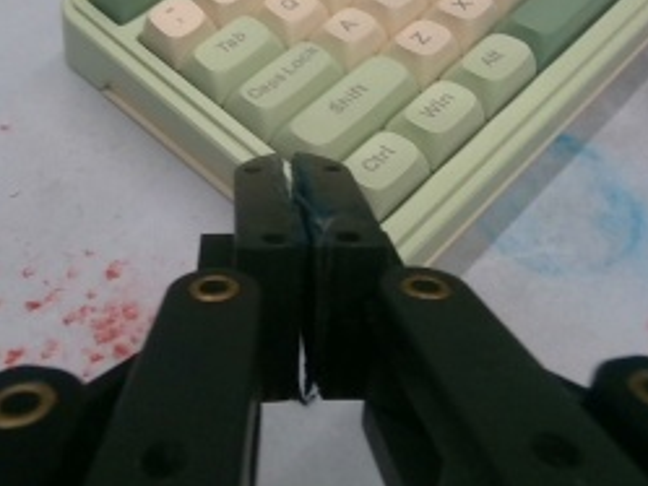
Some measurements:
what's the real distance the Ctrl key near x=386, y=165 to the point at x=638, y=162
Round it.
0.08m.

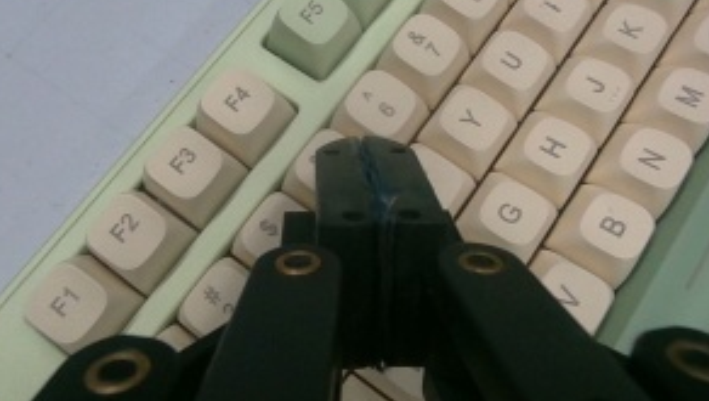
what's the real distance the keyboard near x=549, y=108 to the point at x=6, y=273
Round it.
0.16m.

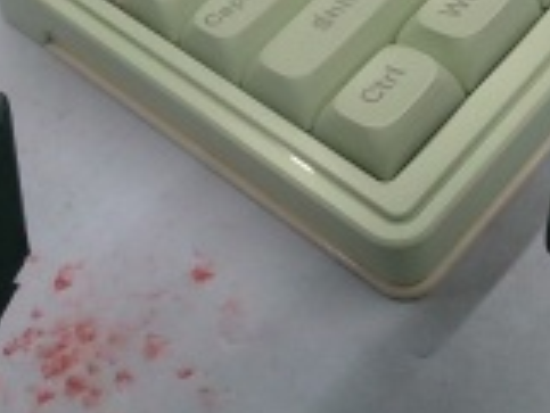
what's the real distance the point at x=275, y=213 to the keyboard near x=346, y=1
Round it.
0.05m.

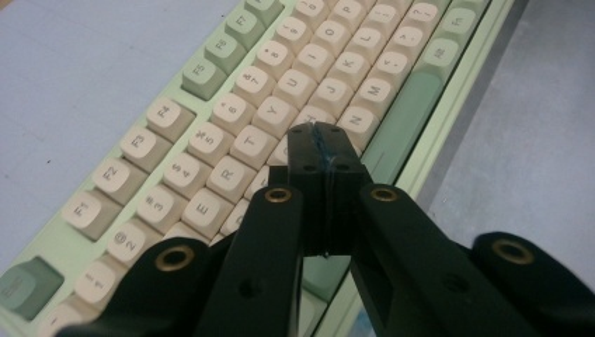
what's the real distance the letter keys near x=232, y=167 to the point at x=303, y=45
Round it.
0.08m.

